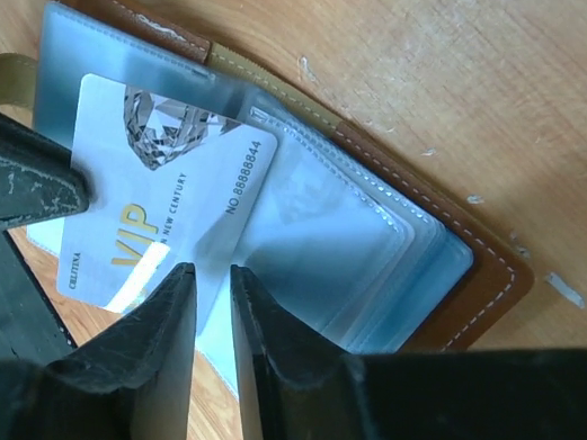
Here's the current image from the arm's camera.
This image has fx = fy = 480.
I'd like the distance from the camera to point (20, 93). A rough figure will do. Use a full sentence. Seen from the camera, point (20, 93) lies at a depth of 16 centimetres.
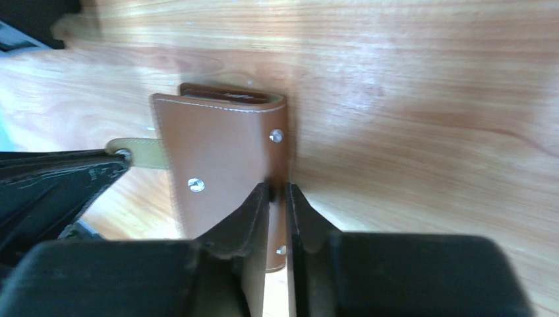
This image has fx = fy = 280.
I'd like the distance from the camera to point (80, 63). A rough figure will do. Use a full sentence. Seen from the camera, point (80, 63) lies at a depth of 25 centimetres.
